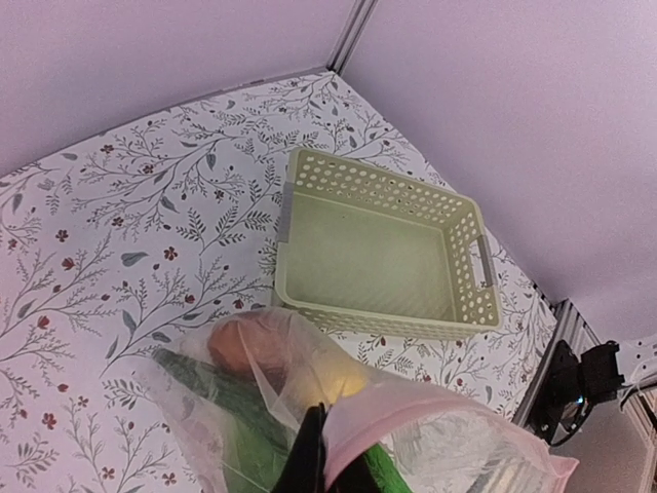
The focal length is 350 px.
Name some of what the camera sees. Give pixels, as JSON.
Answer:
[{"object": "pink zipper strip", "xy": [411, 416]}, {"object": "dark green cucumber", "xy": [217, 394]}, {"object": "bag", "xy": [268, 371]}, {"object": "yellow fruit", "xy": [344, 381]}]

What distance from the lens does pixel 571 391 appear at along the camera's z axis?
433 mm

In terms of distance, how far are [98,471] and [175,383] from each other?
12.8cm

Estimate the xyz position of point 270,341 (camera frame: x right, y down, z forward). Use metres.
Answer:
(-0.040, 0.073, 0.247)

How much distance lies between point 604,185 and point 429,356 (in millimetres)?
433

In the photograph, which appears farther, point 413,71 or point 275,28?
point 413,71

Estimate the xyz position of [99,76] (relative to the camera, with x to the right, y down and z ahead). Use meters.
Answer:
(-0.301, -0.220, 0.364)

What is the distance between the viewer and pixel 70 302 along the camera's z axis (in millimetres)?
308

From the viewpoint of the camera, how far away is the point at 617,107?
399 mm

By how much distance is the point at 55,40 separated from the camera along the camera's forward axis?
0.275 m

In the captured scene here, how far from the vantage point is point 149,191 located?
1.347ft

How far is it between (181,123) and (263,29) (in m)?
0.216

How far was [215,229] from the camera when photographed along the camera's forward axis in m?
0.419

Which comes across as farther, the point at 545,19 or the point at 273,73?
the point at 273,73

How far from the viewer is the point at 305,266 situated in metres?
0.437

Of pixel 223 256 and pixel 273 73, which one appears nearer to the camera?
pixel 223 256

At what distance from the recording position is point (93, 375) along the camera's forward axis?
28.5 centimetres

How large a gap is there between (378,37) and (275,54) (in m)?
0.225
